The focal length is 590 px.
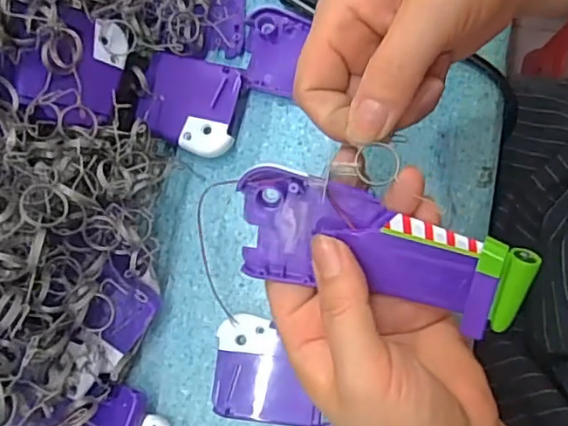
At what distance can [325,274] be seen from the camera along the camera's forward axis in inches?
9.50

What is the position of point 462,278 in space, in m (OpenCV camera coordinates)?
(0.074, 0.027, 0.243)

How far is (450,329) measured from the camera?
261 millimetres

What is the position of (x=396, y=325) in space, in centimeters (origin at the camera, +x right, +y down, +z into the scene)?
(5.0, 5.0, 26.2)

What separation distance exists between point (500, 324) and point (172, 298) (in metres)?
0.175

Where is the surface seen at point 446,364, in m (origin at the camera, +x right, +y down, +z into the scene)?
(0.070, 0.065, 0.252)

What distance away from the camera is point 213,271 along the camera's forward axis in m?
0.333

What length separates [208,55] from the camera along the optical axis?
0.362 meters

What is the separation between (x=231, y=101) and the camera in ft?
1.092

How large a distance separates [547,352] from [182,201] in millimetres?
260

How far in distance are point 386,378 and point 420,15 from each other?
136 millimetres

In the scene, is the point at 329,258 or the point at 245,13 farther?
the point at 245,13

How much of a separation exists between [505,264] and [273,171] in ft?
0.330

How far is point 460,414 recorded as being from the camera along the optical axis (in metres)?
0.232

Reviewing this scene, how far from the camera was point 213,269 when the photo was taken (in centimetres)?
33.4

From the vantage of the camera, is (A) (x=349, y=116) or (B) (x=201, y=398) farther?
(B) (x=201, y=398)

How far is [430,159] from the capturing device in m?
0.336

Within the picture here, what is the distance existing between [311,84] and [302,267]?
0.261 ft

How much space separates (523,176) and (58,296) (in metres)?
0.353

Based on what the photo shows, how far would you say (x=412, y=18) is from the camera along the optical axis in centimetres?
21.7

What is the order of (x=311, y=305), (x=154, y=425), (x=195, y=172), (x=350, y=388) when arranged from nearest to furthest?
1. (x=350, y=388)
2. (x=311, y=305)
3. (x=154, y=425)
4. (x=195, y=172)

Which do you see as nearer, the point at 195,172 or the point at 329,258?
the point at 329,258

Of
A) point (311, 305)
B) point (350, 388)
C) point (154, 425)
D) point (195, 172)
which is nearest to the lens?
point (350, 388)
